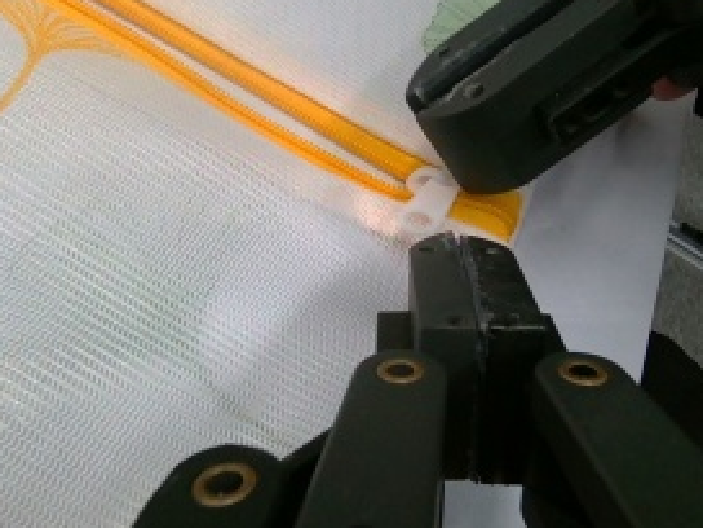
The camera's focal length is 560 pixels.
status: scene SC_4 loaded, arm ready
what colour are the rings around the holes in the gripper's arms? brass or gold
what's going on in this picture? two black grippers are close to a small white slider on a zipper that runs along a whitish mesh pouch.
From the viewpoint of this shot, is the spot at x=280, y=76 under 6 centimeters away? no
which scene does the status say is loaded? SC_4
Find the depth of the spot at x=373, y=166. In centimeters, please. I'd estimate 12.0 centimeters.
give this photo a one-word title zipper
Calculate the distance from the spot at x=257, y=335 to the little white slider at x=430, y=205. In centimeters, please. Roughly 4.5 centimeters.
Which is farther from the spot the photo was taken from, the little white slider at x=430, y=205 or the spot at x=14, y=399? The little white slider at x=430, y=205 is more distant.
